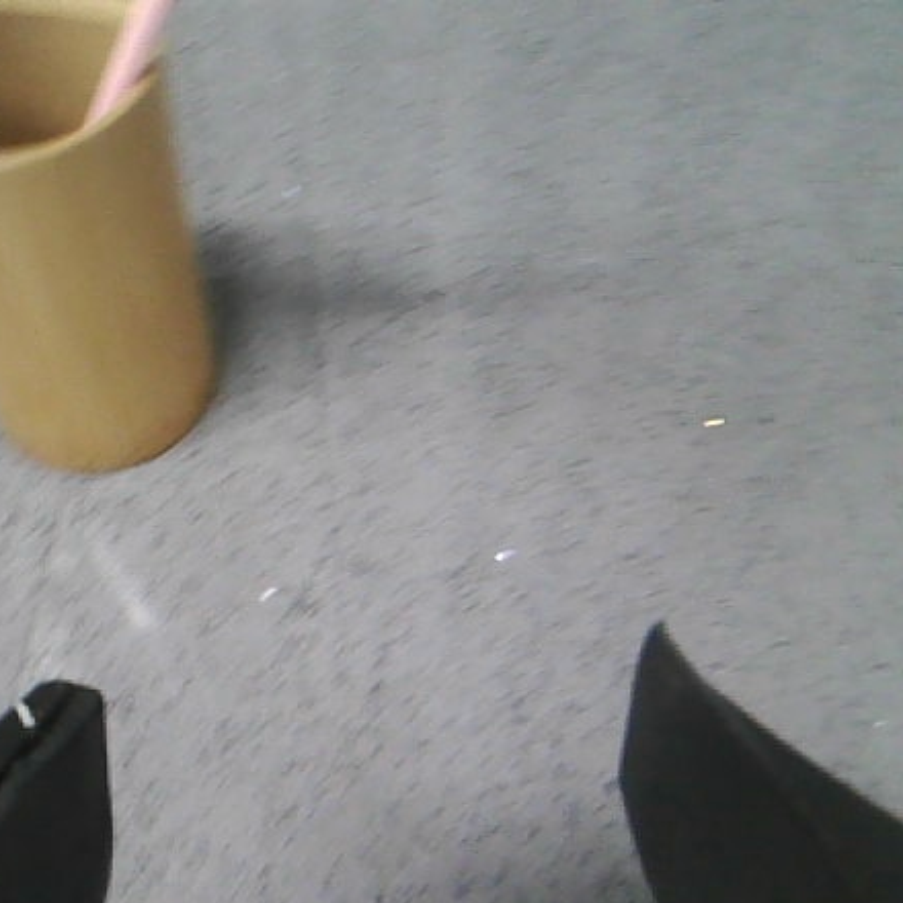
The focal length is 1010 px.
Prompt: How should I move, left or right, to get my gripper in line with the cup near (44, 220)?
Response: left

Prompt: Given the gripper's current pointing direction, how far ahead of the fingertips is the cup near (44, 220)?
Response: approximately 160 millimeters

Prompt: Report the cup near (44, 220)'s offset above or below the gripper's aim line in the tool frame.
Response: up 40 millimeters

